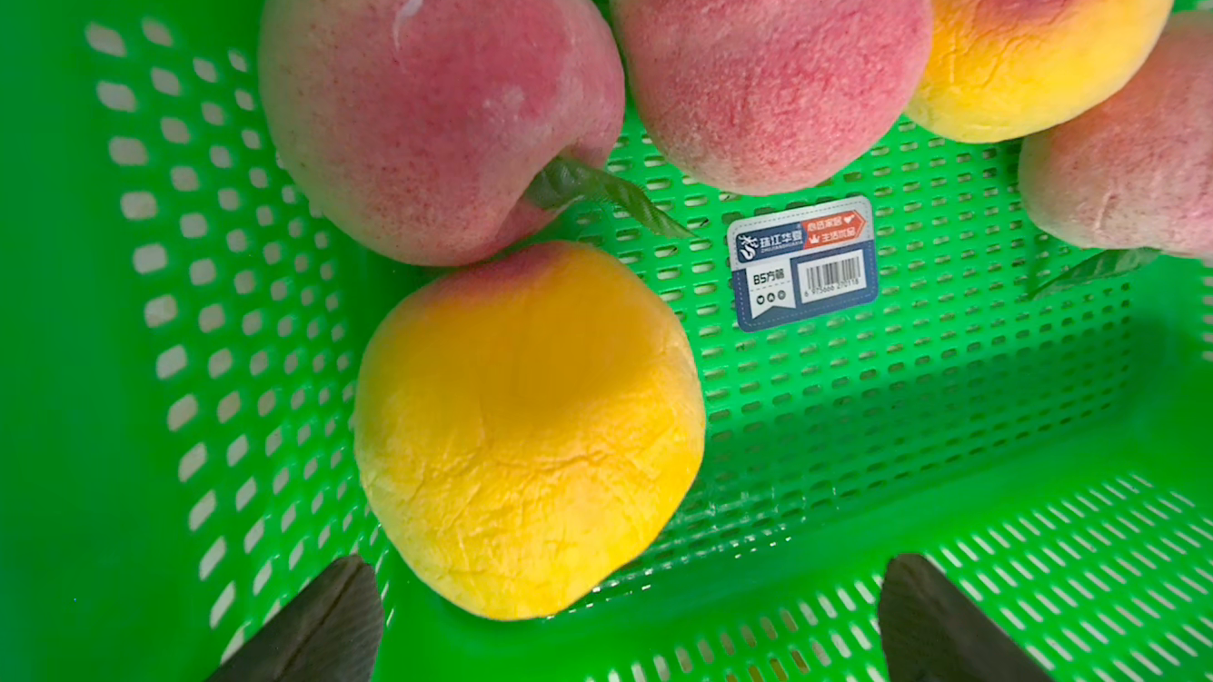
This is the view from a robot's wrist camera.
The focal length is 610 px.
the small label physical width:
1.3 inches.
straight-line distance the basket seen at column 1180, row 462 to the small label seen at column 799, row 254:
7.1 inches.
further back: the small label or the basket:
The basket.
